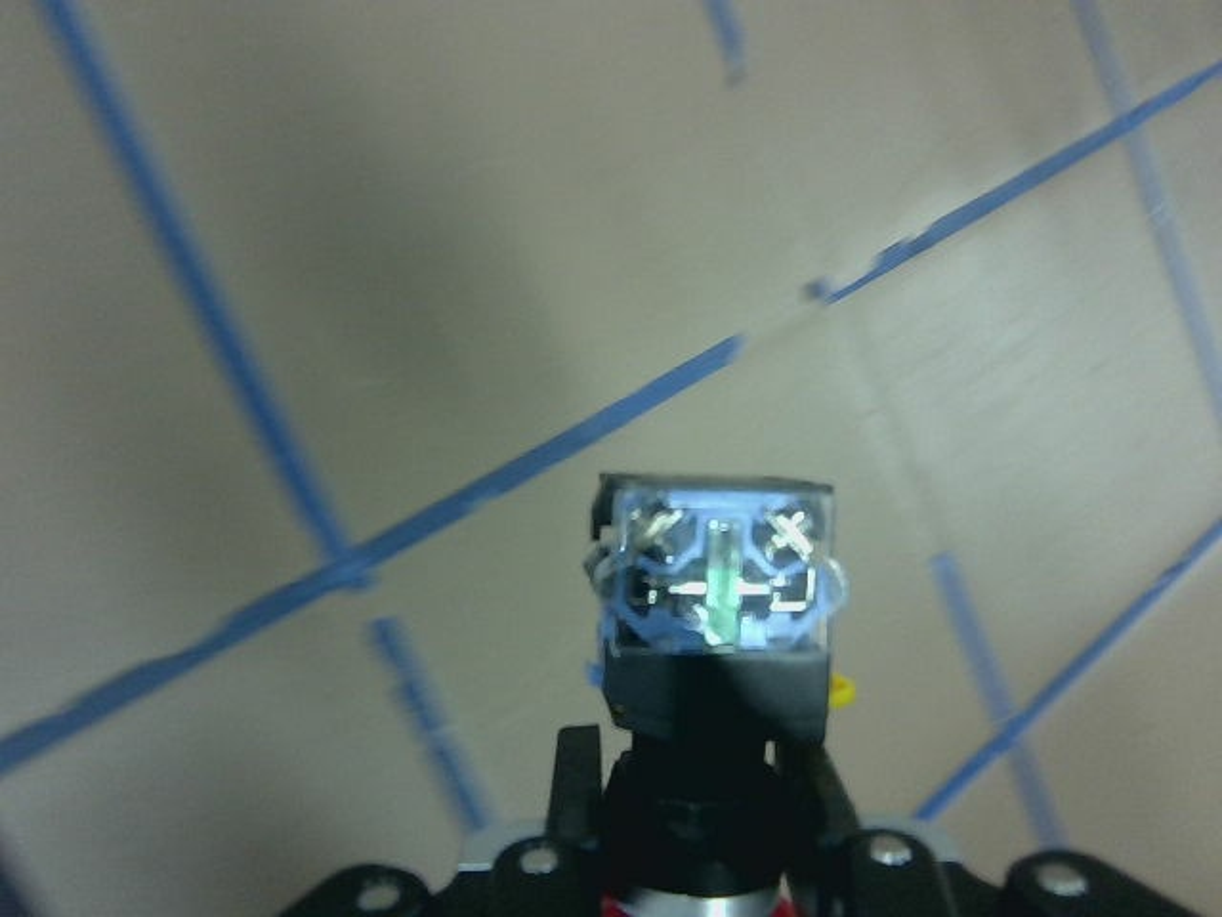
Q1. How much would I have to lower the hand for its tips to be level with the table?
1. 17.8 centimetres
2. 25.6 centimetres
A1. 1. 17.8 centimetres

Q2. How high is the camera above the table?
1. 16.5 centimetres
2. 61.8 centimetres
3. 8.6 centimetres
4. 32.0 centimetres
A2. 4. 32.0 centimetres

